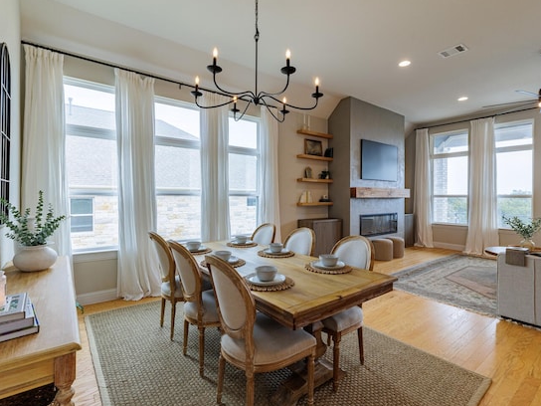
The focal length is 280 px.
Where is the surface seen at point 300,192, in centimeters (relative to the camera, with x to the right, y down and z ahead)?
(56, -20, 518)

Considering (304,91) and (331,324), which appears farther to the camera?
(304,91)

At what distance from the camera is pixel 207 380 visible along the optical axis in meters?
1.89

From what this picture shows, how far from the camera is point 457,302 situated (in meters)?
3.33

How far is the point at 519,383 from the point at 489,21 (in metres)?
3.32

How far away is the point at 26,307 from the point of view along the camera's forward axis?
107 centimetres

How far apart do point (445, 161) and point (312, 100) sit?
4.03 m

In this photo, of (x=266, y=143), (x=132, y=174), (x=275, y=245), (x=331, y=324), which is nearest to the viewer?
(x=331, y=324)

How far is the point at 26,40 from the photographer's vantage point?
273 centimetres

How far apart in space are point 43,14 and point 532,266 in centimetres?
524

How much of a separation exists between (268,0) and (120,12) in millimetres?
1501

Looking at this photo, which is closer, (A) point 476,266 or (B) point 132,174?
(B) point 132,174

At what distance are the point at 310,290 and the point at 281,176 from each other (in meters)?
3.43

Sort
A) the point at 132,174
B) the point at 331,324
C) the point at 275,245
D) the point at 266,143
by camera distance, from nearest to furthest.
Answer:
the point at 331,324, the point at 275,245, the point at 132,174, the point at 266,143

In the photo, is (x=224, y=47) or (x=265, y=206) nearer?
(x=224, y=47)

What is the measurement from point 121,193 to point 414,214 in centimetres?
677

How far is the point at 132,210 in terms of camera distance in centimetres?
332

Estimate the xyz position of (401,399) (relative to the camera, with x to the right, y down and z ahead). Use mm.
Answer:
(801, 1204, 1720)

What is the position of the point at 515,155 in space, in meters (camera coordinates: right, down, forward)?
(5.08, -0.98, 5.78)

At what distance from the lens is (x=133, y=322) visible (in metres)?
2.73

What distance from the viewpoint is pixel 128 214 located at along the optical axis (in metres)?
3.30

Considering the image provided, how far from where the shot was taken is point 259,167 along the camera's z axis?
4.54m

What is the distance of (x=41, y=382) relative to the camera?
2.99 ft
